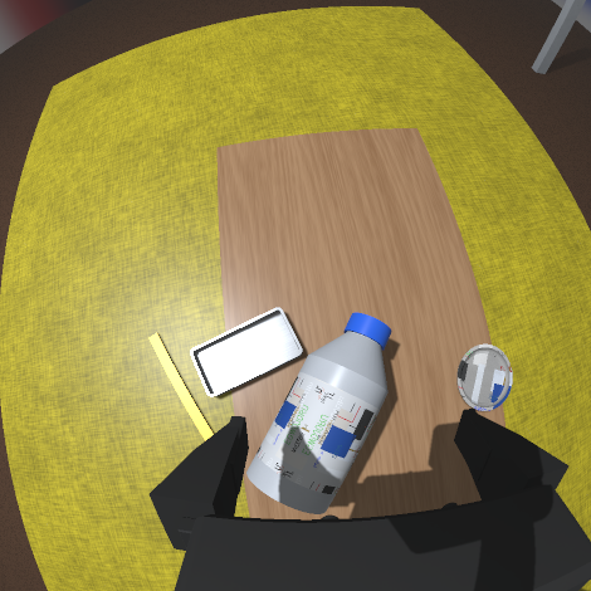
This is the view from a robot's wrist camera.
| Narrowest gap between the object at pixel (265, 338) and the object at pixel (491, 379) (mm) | 121 millimeters |
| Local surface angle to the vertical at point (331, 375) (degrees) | 68 degrees |
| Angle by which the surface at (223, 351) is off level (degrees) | 0 degrees |
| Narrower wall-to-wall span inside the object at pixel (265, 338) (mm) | 35 millimeters |
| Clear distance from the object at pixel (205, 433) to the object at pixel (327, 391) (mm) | 25 millimeters |
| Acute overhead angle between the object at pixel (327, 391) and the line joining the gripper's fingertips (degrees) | 63 degrees |
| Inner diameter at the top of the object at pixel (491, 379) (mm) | 48 millimeters |
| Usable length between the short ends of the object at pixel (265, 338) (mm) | 73 millimeters |
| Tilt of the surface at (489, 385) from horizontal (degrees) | 0 degrees |
